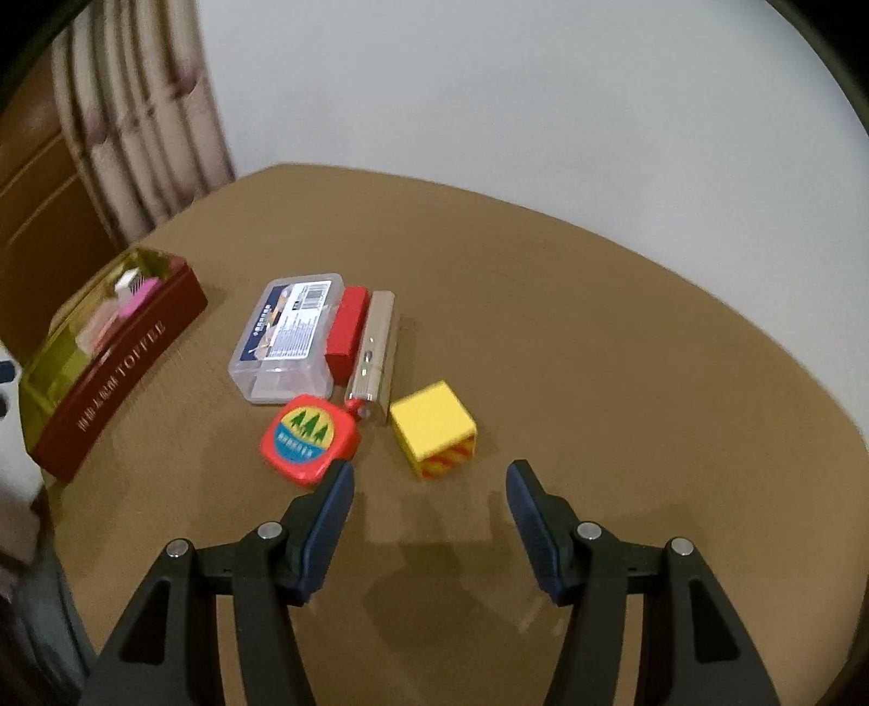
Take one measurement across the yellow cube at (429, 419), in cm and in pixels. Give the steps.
Physical size ≈ 4.3 cm
Edges: (415, 392), (455, 467)
Apparent size = √((455 − 415)² + (467 − 392)²) = 85 px
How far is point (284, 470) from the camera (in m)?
0.150
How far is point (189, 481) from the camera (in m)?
0.161
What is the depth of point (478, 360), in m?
0.208
